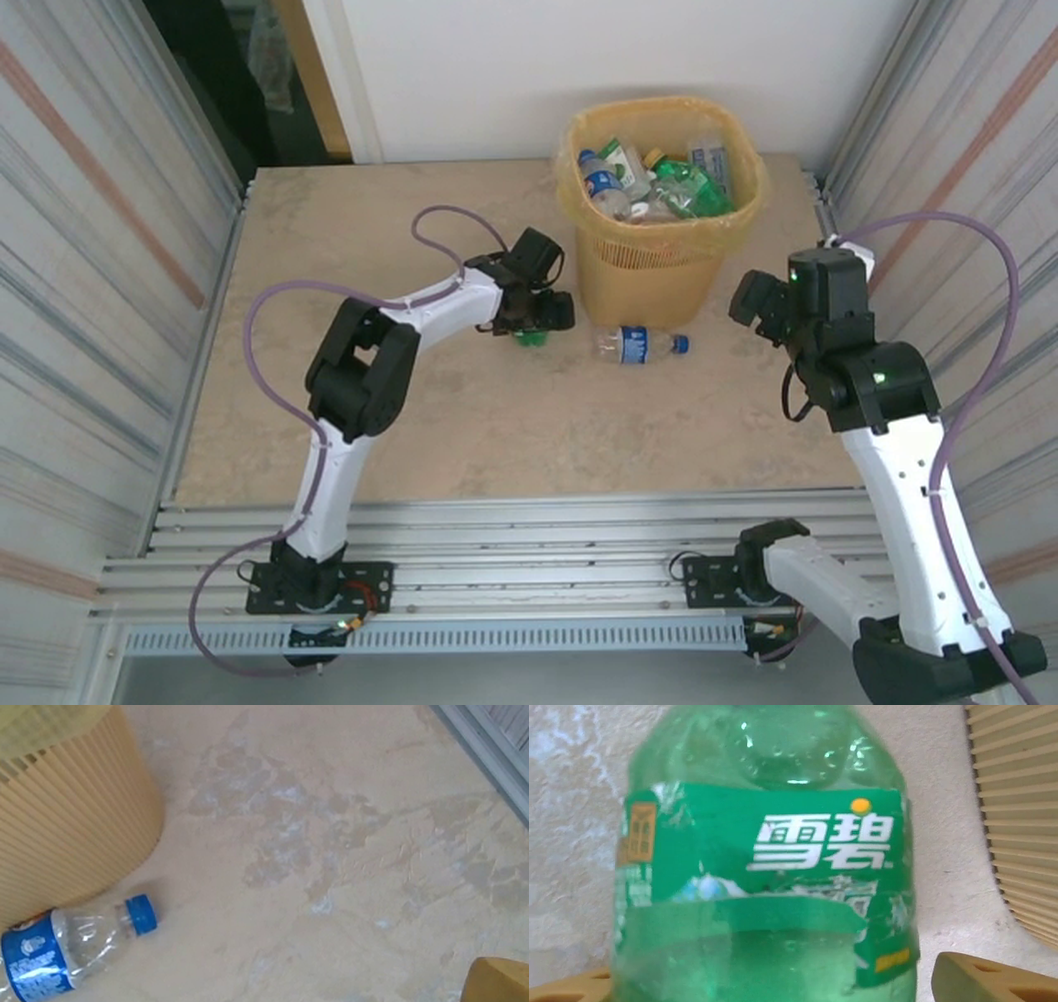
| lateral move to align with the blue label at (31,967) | 14 cm left |
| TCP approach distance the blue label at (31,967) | 20 cm |
